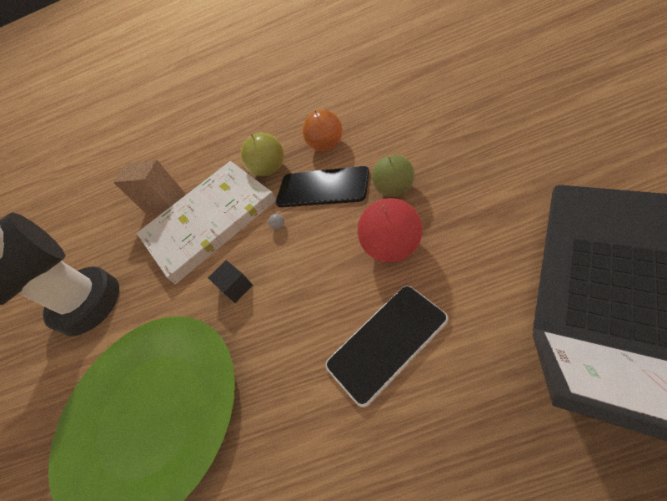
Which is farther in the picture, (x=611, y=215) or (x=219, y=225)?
(x=219, y=225)

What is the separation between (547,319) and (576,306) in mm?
33

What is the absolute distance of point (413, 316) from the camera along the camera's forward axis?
0.43 metres

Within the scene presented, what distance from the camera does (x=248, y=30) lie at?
3.618ft

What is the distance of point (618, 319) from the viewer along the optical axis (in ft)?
1.20

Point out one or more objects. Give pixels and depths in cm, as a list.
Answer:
- block (230, 281): 50.6 cm
- ball (276, 221): 56.6 cm
- plate (145, 416): 45.7 cm
- book (204, 220): 61.6 cm

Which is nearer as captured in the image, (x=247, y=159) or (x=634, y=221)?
(x=634, y=221)

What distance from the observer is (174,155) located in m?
0.80

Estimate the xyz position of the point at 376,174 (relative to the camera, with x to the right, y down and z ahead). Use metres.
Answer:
(0.063, -0.111, 0.528)

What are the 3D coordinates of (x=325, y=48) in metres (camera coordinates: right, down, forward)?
(-0.020, -0.503, 0.900)

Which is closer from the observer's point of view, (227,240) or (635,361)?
(635,361)

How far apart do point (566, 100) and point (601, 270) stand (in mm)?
324

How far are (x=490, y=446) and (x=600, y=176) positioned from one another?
37.5 cm

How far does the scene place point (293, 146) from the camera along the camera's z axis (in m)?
0.70

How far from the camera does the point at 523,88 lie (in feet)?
2.03

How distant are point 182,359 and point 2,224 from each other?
11.32 inches

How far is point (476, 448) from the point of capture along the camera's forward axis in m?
0.35

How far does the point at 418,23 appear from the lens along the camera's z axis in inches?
33.16
